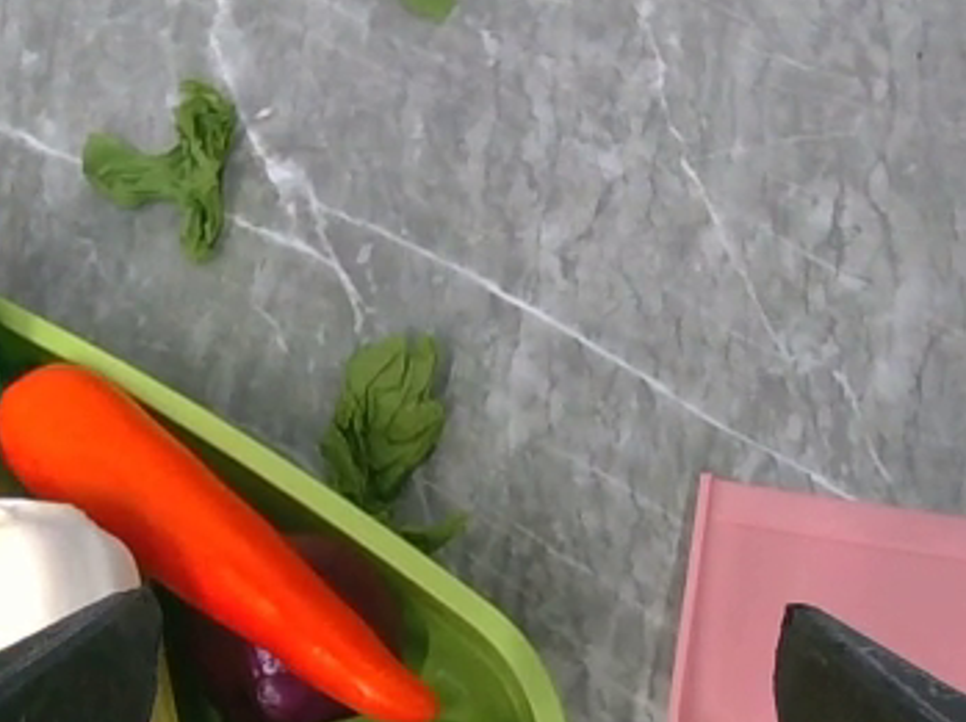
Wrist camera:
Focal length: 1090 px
i wonder if the orange carrot at pixel x=195, y=532 is wider than 0.53 in
Yes.

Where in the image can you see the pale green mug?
The camera can't see the pale green mug from here.

Locate the lime green plastic tray and estimate the distance from the camera (inches).
x=507, y=662, 12.8 in

